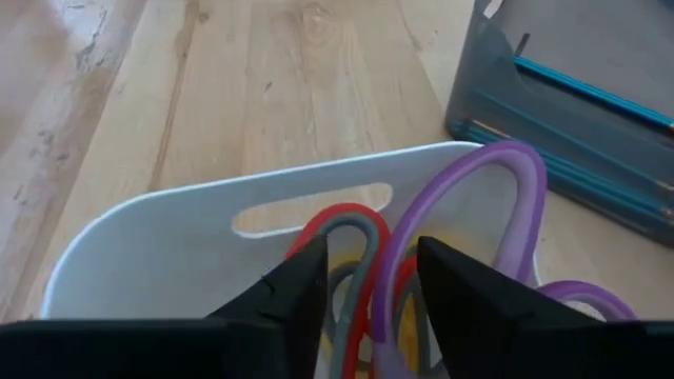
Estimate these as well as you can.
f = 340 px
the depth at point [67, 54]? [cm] 25.7 centimeters
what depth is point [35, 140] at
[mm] 207 millimeters
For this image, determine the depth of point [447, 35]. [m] 0.307 meters
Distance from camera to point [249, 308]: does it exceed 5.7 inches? no
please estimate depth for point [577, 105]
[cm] 25.2 centimeters
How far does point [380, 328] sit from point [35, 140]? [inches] 9.4 inches
